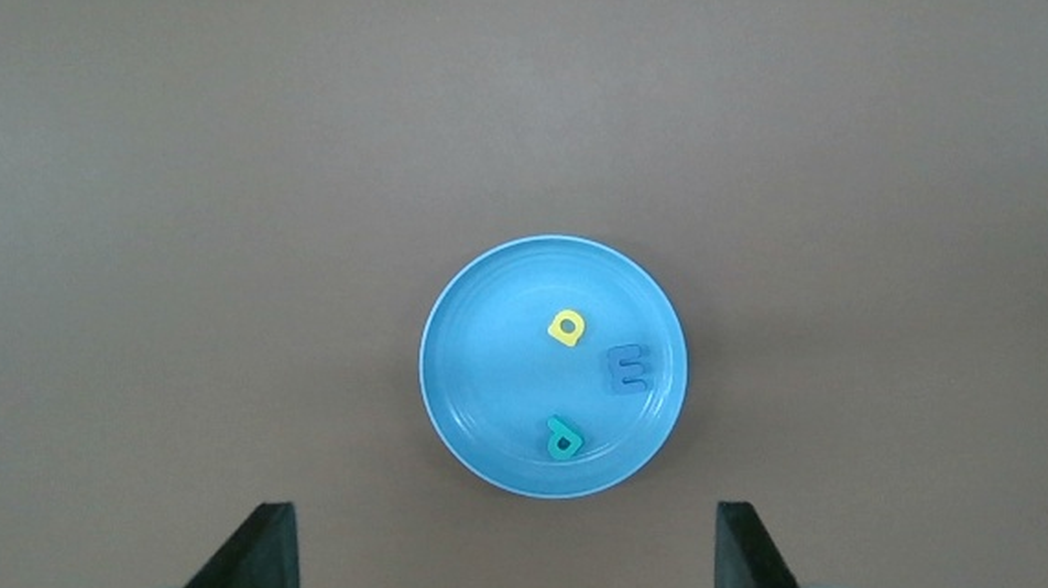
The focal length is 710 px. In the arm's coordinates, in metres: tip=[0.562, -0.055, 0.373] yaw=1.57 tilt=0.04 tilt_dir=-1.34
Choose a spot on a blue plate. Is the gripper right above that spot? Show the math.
Blue plate: pixel (457, 352)
Where the gripper would land: (559, 284)
Error right in the picture ~ -0.078 m
Error up in the picture ~ -0.051 m
Picture right, in the arm's axes = (cos(yaw), sin(yaw)) = (cos(1.57), sin(1.57)) = (0.001, 1.000)
Picture up, in the arm's axes = (-sin(yaw), cos(yaw)) = (-1.000, 0.001)
Move = error right * picture right + error up * picture up = -0.078 * (0.001, 1.000) + (-0.051) * (-1.000, 0.001) = (0.051, -0.078) m
Goal = tip + move = (0.562, -0.055) + (0.051, -0.078) = (0.613, -0.133) m
Distance to move = sqrt(0.051**2 + (-0.078)**2) = 0.093 m
Lined up (within 0.02 m)? 0.093 >= 0.02, so no
